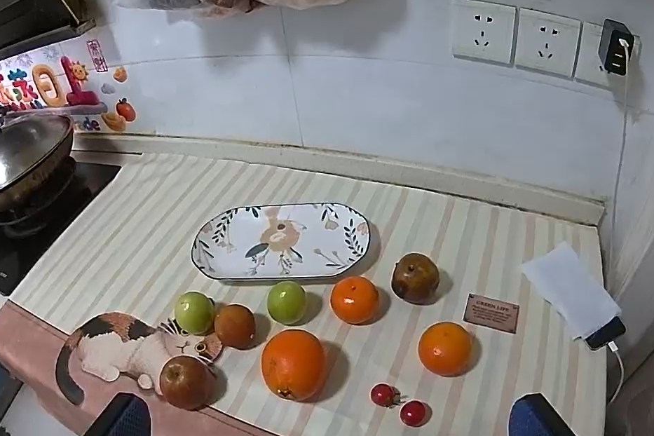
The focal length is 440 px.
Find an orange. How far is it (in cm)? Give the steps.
Location: (443, 345)
Edges: (444, 322), (444, 375)
Span in the image = 375 − 322 = 53 px
True span ≈ 6.3 cm
Distance = focal length × true span ÷ span in the image = 440 × 6.3 ÷ 53 = 52.3 cm
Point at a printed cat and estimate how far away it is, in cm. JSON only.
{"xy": [112, 342], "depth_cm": 58.8}
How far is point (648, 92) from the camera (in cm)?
45.1
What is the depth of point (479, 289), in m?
0.590
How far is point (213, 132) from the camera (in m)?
0.839
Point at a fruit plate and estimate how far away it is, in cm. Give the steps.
Location: (306, 237)
Edges: (192, 245), (369, 238)
Span in the image = √((369 − 192)² + (245 − 238)²) = 177 px
True span ≈ 27.9 cm
Distance = focal length × true span ÷ span in the image = 440 × 27.9 ÷ 177 = 69.4 cm
